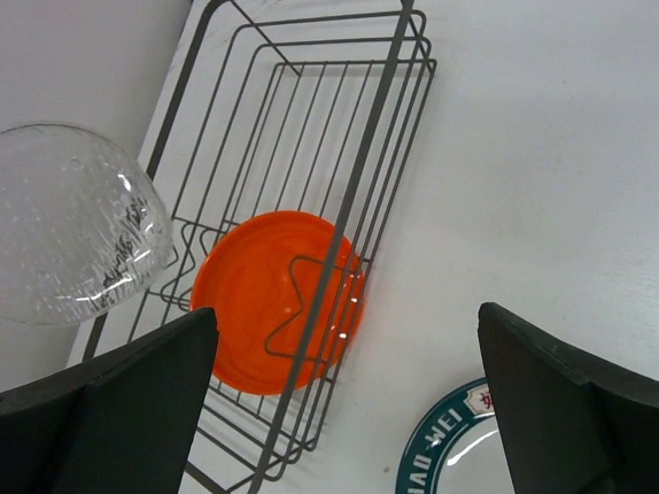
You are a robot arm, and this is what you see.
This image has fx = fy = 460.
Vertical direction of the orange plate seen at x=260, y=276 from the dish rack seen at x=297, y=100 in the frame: down
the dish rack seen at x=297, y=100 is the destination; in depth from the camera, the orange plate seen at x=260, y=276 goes farther
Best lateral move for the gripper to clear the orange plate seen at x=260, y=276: right.
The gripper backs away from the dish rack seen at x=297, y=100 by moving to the right.
